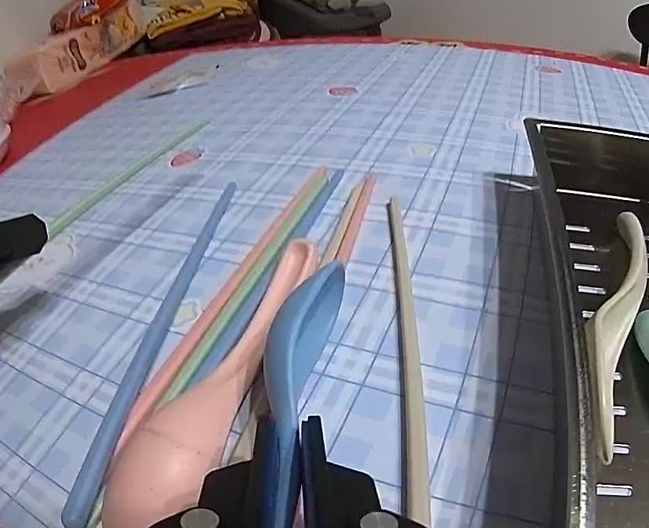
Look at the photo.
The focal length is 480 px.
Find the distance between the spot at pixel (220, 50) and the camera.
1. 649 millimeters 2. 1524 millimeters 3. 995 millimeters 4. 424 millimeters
1
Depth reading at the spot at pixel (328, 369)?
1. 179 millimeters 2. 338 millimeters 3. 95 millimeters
1
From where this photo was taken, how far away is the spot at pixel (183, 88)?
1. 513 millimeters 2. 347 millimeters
1
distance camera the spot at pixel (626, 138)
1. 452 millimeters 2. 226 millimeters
2
